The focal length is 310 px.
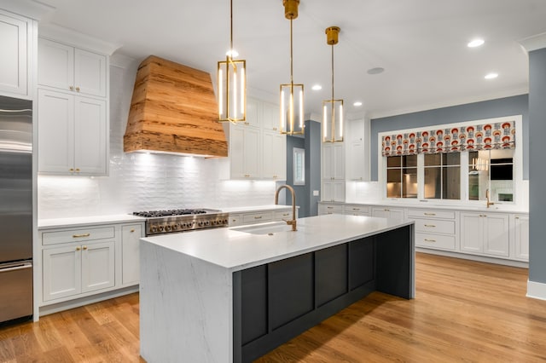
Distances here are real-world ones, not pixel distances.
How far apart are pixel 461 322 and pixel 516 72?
12.0 ft

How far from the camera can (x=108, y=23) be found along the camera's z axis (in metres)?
3.09

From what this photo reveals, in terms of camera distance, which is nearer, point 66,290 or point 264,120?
point 66,290

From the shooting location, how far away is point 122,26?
3.16 meters

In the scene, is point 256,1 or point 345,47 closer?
point 256,1

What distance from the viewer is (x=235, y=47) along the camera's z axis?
3.59m

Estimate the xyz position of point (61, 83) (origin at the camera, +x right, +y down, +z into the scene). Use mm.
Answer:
(-2191, -1022, 3244)

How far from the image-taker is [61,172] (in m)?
3.24

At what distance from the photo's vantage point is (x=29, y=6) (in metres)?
2.73

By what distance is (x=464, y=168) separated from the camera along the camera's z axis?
18.9 ft

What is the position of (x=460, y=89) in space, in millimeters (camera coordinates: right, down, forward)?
(3107, -1521, 5188)

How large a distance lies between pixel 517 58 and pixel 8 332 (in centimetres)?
615

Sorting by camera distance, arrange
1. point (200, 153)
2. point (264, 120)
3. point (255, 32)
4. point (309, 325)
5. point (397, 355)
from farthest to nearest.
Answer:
point (264, 120) > point (200, 153) > point (255, 32) > point (309, 325) > point (397, 355)

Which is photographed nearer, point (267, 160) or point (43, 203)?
point (43, 203)

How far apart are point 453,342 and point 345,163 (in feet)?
15.7

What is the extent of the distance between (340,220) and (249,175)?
7.05 feet

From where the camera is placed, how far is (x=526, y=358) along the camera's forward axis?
2.26 meters

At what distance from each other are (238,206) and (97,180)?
2.26m

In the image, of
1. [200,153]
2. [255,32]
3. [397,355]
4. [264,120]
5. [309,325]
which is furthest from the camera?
[264,120]

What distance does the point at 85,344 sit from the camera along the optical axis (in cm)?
248

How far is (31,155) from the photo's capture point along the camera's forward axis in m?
2.81

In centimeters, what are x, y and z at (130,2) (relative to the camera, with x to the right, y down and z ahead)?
(-125, -156, 274)

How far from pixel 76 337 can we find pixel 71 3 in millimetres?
2876
